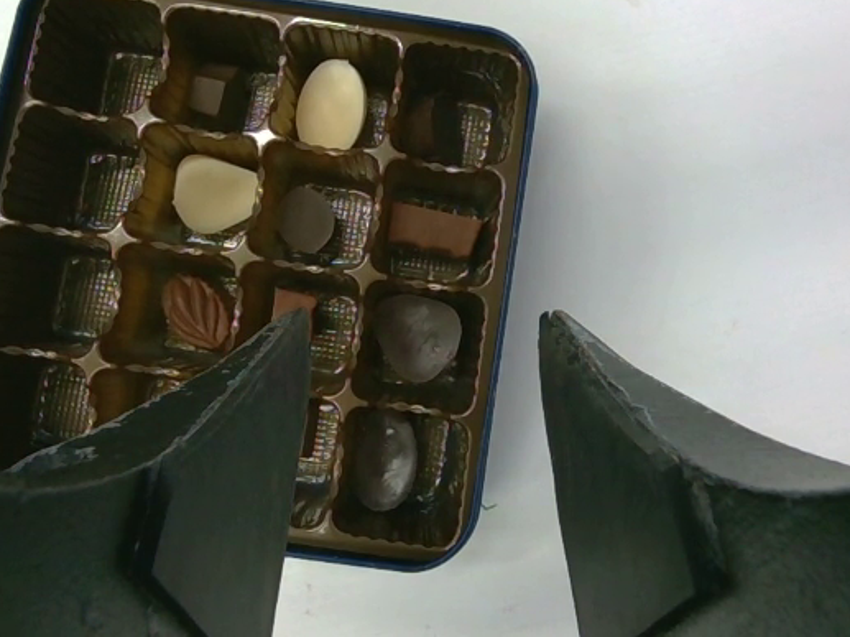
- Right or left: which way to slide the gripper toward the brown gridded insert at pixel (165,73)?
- left
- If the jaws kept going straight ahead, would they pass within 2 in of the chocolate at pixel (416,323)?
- no
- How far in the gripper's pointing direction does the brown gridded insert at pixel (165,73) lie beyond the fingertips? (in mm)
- about 127 mm
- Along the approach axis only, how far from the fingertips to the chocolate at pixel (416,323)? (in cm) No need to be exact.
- about 6 cm
